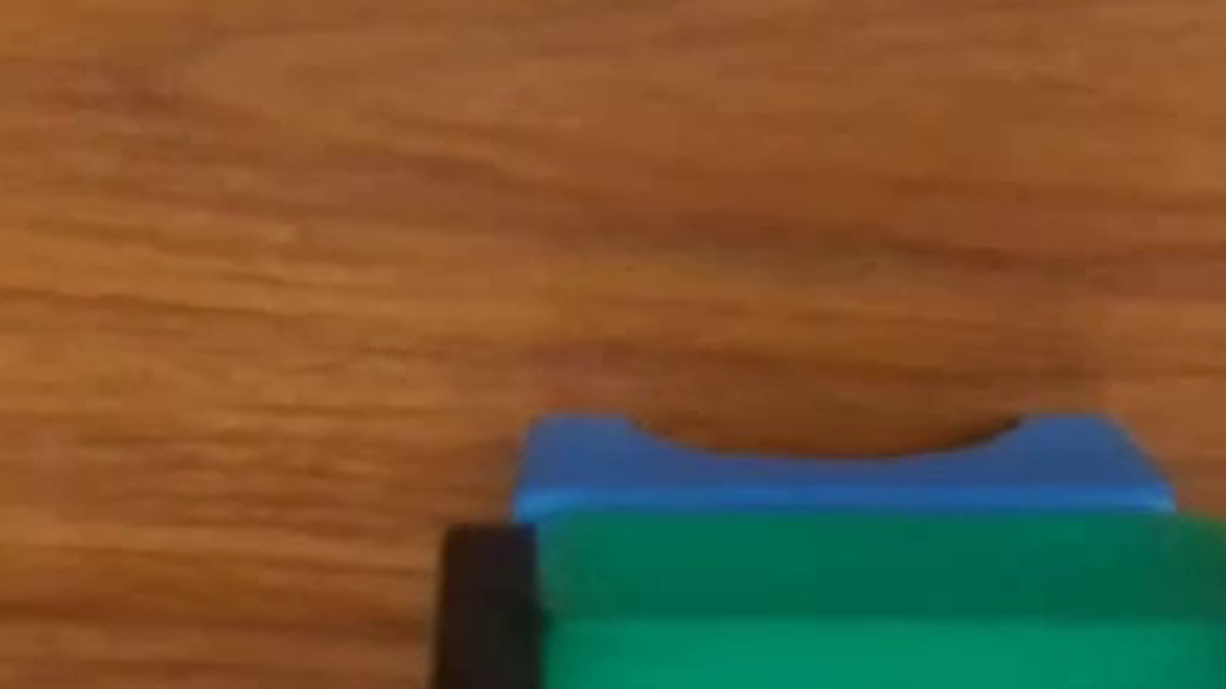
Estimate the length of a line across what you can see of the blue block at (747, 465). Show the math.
Actual span ≈ 6.0 cm
Endpoints: (517, 470), (1149, 458)
Span in the image = √((1149 − 517)² + (470 − 458)²) = 632 px
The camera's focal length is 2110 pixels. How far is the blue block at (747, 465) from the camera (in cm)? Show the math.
Distance = focal length × actual span / span in the image = 2110 × 6.0 / 632 = 20.0 cm
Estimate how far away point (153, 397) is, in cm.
22.0
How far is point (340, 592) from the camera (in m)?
0.22
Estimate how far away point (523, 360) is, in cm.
21.7
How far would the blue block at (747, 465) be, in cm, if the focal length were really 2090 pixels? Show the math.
Distance = focal length × actual span / span in the image = 2090 × 6.0 / 632 = 19.8 cm
